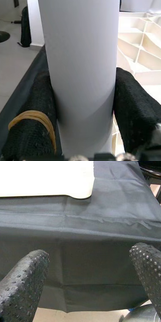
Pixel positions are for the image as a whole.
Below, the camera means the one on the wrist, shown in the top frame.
further back: the surface at (160, 81) or the surface at (107, 95): The surface at (160, 81)
the surface at (25, 88) camera range: 10.9 inches
line length the leg at pixel (78, 61) to the surface at (107, 95): 0.9 inches
the leg at pixel (78, 61) camera distance: 2.5 inches
distance from camera to the surface at (19, 160): 2.3 inches
camera-to-surface at (96, 69) distance: 2.6 inches
lens-to-surface at (68, 117) distance: 3.2 inches
